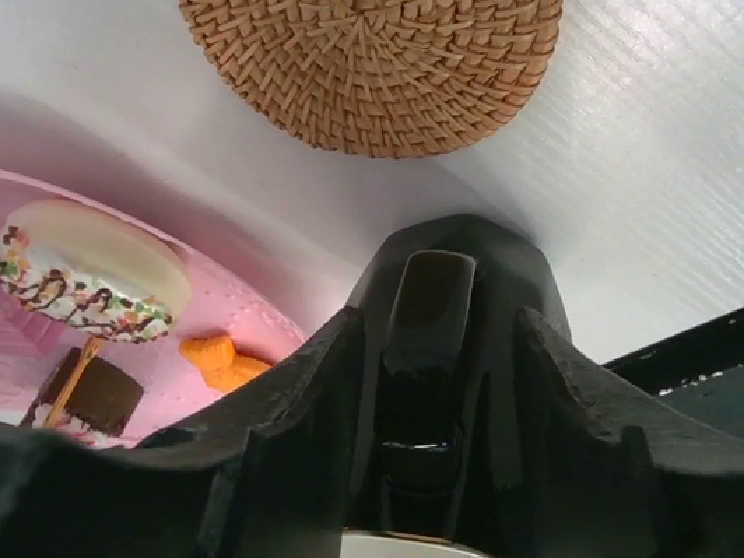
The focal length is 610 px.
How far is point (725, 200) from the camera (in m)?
0.188
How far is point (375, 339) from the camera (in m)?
0.160
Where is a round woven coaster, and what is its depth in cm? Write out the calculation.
Pixel: (372, 17)
Opposite edges: (193, 34), (555, 34)
Size in the image = 555 - 193 = 362 px
True size ≈ 9.8 cm
Distance from the camera = focal length × true size / size in the image = 610 × 9.8 / 362 = 16.5 cm
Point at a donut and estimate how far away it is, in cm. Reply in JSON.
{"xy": [88, 269], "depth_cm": 20.3}
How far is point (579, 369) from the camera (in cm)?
10.1
